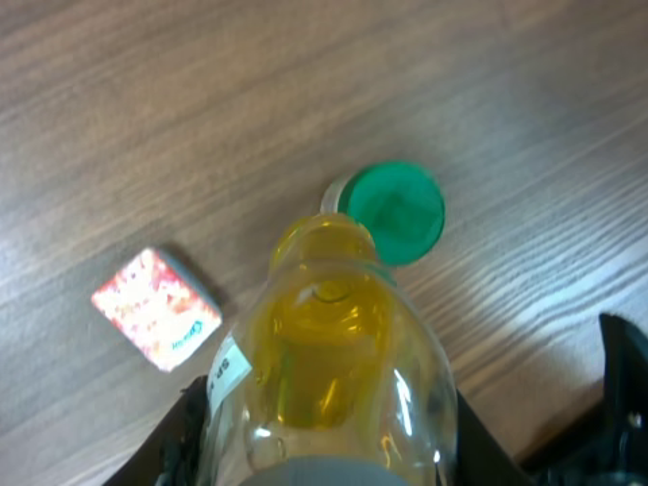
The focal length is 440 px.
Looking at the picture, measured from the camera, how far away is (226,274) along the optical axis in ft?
1.099

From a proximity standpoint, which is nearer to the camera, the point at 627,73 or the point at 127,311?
the point at 127,311

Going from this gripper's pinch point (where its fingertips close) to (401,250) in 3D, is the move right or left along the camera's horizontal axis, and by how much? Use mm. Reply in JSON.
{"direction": "right", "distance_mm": 47}

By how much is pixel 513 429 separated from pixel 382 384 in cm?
39.3

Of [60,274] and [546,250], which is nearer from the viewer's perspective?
[60,274]

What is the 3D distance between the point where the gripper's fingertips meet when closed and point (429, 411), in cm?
3.3

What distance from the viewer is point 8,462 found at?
315 millimetres

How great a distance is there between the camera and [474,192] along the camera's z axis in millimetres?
370

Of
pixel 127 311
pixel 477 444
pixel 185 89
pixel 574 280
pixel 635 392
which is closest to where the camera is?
pixel 477 444

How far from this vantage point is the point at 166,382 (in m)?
0.332

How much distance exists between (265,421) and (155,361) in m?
0.265

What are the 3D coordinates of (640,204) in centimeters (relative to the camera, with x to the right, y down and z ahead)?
(30.0, -3.7, 40.6)

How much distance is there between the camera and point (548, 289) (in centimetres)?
39.3

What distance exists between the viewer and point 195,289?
310mm

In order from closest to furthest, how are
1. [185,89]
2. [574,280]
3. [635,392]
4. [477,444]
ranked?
[477,444] → [635,392] → [185,89] → [574,280]

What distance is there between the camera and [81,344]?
1.046ft

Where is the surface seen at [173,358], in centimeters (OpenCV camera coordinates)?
(-10.5, 8.0, 30.7)

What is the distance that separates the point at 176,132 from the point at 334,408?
11.60 inches

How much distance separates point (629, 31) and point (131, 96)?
0.432 m

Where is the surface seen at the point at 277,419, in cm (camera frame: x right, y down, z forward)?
(-0.7, 2.7, 6.8)

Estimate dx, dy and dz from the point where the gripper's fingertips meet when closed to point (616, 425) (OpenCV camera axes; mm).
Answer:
(154, 63, 131)

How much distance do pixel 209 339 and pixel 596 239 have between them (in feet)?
1.160

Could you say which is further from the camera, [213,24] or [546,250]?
[546,250]

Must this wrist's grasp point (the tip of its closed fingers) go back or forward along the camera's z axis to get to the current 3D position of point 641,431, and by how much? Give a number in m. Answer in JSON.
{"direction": "forward", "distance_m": 0.116}

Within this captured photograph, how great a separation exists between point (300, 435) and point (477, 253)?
338mm

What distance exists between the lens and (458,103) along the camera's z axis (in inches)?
14.23

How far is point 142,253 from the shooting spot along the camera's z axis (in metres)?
0.299
